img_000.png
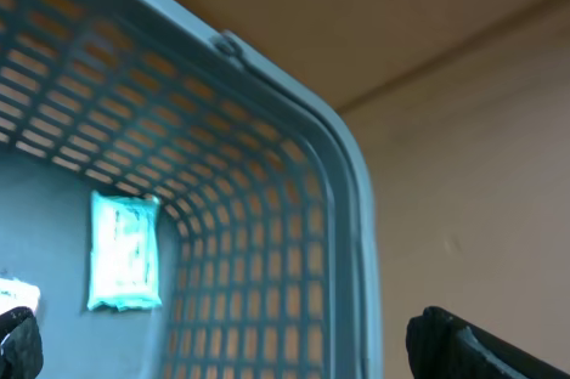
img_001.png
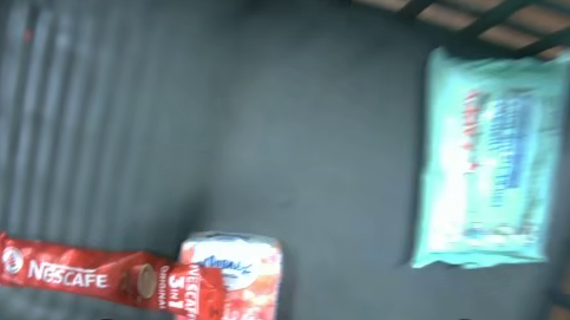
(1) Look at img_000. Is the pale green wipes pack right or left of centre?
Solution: Left
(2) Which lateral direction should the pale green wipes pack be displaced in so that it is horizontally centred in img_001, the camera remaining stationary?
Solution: Left
